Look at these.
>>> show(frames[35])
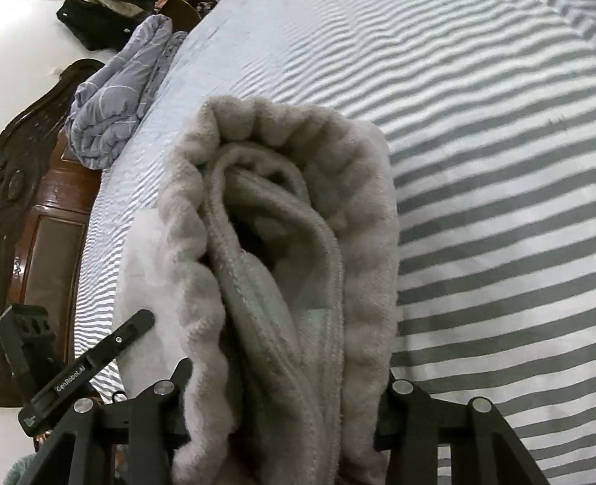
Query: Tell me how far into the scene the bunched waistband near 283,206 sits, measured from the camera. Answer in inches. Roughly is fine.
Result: 4
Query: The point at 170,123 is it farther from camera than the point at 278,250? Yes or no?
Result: yes
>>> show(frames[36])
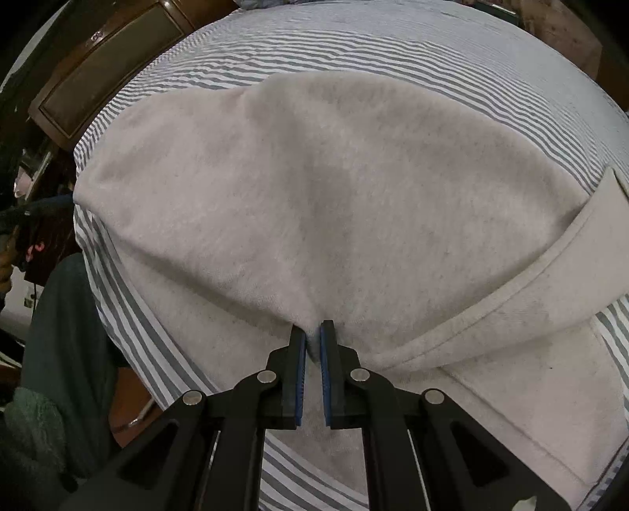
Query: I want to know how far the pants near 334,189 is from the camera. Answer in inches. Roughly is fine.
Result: 6
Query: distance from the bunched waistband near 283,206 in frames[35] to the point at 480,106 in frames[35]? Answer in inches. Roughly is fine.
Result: 6
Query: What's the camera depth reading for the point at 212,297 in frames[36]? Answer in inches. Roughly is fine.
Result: 6
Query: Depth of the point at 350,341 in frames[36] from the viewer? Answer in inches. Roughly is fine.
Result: 5
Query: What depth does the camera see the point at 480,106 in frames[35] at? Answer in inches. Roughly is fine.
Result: 5
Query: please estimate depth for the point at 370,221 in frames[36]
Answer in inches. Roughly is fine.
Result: 5
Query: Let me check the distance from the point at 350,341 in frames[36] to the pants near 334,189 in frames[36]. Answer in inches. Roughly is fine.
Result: 4
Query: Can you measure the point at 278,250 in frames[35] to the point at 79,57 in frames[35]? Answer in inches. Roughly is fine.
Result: 92
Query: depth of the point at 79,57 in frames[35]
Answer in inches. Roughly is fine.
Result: 48
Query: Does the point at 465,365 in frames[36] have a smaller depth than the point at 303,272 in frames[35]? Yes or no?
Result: no
